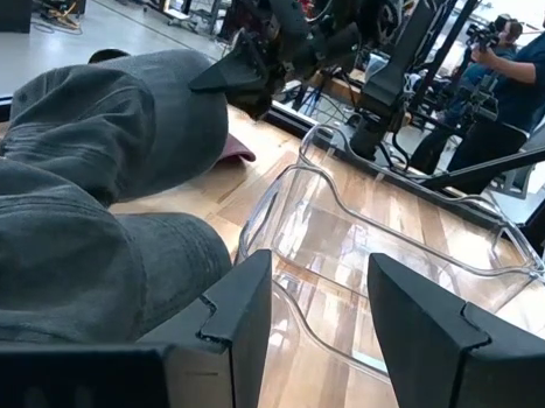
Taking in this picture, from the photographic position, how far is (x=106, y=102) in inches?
12.39

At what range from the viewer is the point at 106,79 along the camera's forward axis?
1.044 ft

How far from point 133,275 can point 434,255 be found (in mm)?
429

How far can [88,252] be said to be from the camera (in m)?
0.231

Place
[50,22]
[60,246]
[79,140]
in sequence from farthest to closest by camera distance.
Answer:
[50,22] → [79,140] → [60,246]

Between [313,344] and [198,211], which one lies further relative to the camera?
[198,211]

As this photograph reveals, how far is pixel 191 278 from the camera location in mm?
271

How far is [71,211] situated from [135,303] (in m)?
0.068

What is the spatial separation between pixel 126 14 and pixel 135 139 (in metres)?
5.678

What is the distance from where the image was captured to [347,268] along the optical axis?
0.416 meters

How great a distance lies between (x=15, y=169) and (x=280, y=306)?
221 millimetres

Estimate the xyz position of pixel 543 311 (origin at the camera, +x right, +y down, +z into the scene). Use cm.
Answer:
(37.4, 14.9, 49.4)

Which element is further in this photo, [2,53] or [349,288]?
[2,53]

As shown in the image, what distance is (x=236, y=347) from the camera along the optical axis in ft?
0.215

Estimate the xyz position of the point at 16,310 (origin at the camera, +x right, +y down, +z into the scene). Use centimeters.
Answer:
(-13.0, 5.5, 19.9)

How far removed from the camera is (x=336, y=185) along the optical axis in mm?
619

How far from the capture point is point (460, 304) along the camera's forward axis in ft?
0.231

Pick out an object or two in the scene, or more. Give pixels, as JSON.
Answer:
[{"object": "crown", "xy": [119, 110]}]
